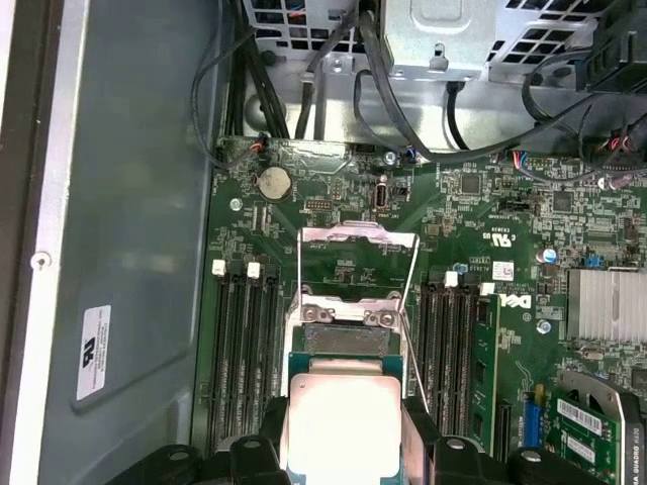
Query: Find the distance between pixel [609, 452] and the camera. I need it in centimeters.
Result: I'd say 17.7 centimeters.
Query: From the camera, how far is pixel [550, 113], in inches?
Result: About 10.5 inches.
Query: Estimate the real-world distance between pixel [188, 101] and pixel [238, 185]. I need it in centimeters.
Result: Around 5.9 centimeters, point to point.
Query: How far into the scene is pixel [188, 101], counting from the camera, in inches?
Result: Depth: 8.3 inches.
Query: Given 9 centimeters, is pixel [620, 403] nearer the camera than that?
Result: No.
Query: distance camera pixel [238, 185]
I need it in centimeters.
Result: About 25.3 centimeters from the camera.
